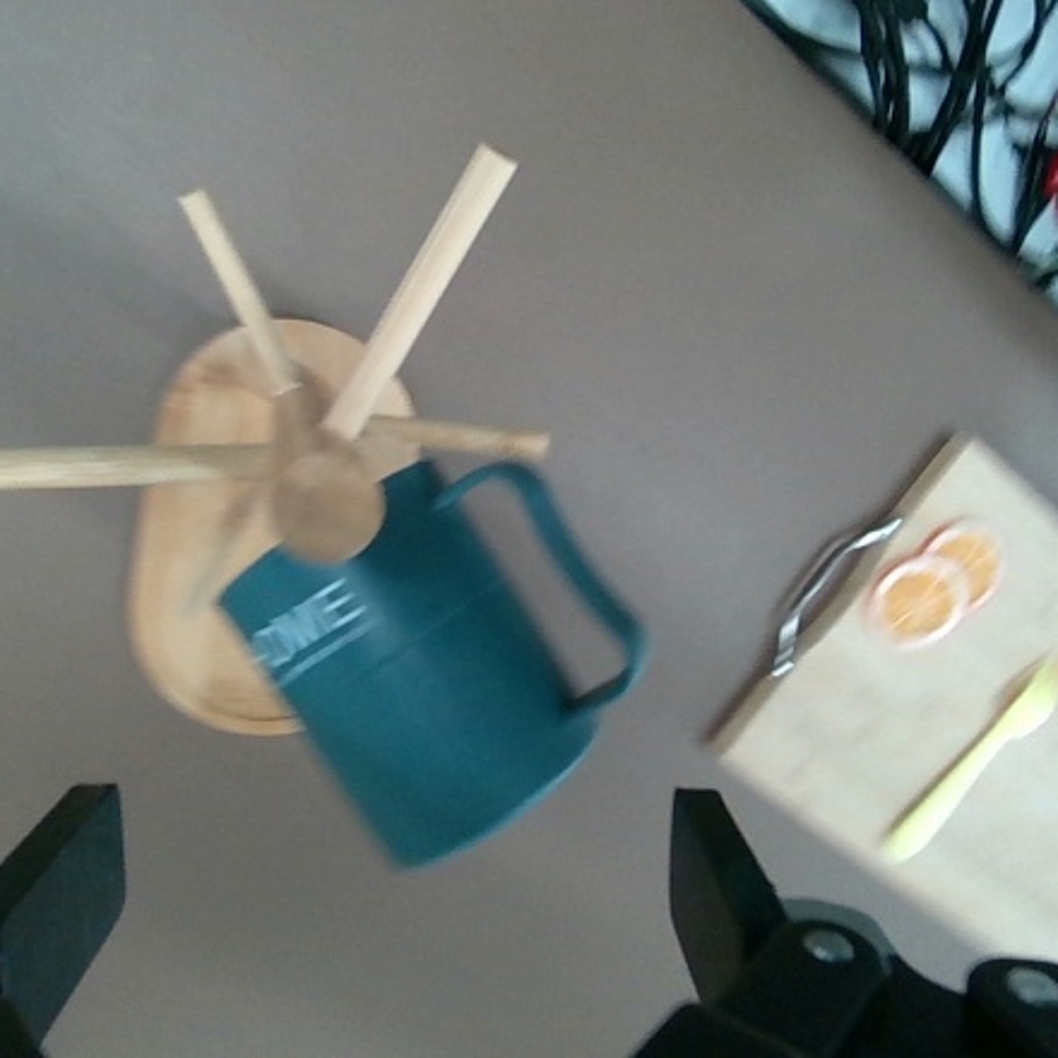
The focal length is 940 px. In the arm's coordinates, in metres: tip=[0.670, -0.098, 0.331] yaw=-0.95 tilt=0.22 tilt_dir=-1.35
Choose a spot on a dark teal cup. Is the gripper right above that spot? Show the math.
Dark teal cup: at (417, 672)
Spot straight below the gripper: (349, 669)
Offset right in the image ~ 0.017 m
Offset up in the image ~ 0.000 m
Image right, in the arm's axes = (cos(yaw), sin(yaw)) = (cos(-0.95), sin(-0.95)) = (0.582, -0.813)
Image up, in the arm's axes = (-sin(yaw), cos(yaw)) = (0.813, 0.582)
Move = offset right * image right + offset up * image up = 0.017 * (0.582, -0.813) + 0.000 * (0.813, 0.582) = (0.010, -0.014) m
Target = tip + move = (0.670, -0.098) + (0.010, -0.014) = (0.680, -0.112) m
Length of the move = sqrt(0.010**2 + (-0.014)**2) = 0.017 m
Lined up (within 0.02 m)? 0.017 < 0.02, so yes
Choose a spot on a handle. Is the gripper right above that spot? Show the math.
Handle: at (525, 482)
Spot straight below the gripper: (349, 669)
Offset right in the image ~ 0.055 m
Offset up in the image ~ 0.046 m
Image right, in the arm's axes = (cos(yaw), sin(yaw)) = (cos(-0.95), sin(-0.95)) = (0.582, -0.813)
Image up, in the arm's axes = (-sin(yaw), cos(yaw)) = (0.813, 0.582)
Move = offset right * image right + offset up * image up = 0.055 * (0.582, -0.813) + 0.046 * (0.813, 0.582) = (0.069, -0.018) m
Target = tip + move = (0.670, -0.098) + (0.069, -0.018) = (0.739, -0.116) m
Length of the move = sqrt(0.069**2 + (-0.018)**2) = 0.071 m
Lined up (within 0.02 m)? 0.071 >= 0.02, so no
